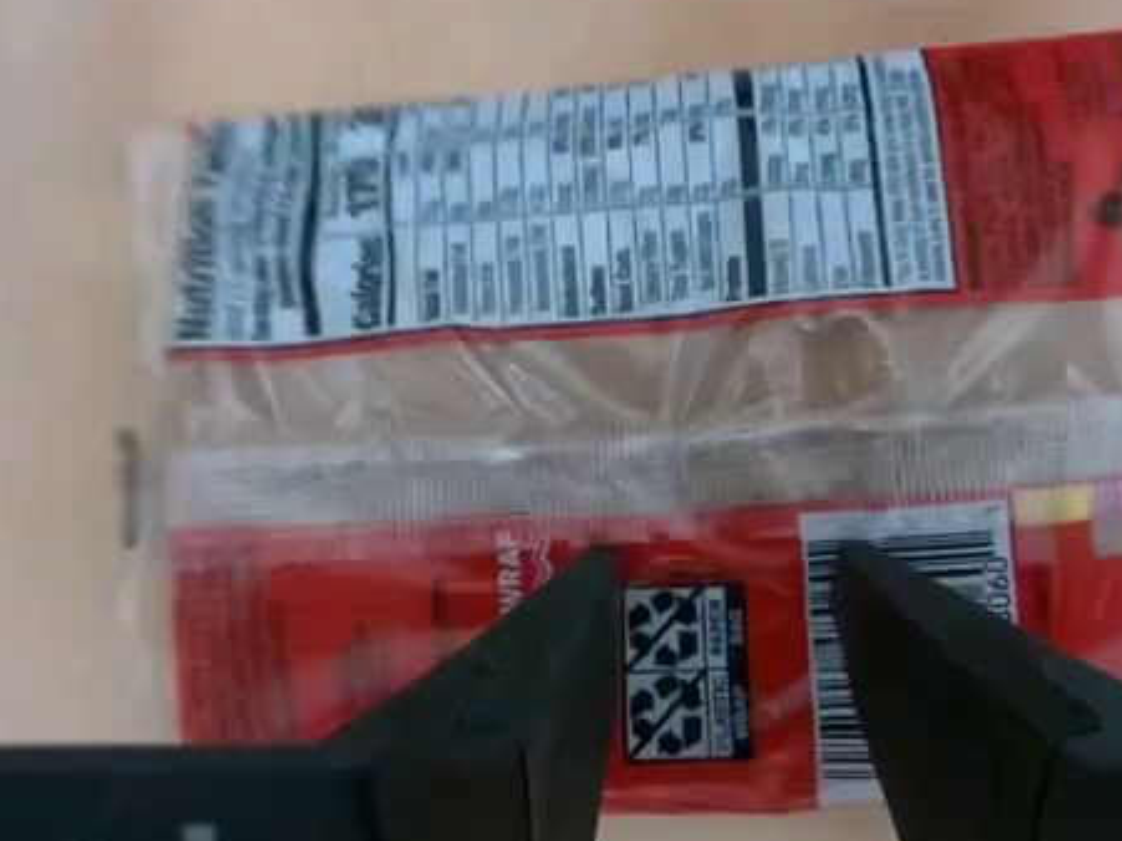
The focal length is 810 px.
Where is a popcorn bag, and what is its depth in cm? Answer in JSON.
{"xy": [954, 304], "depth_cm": 10.7}
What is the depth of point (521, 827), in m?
0.057
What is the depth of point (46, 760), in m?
0.034
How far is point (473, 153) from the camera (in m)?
0.116
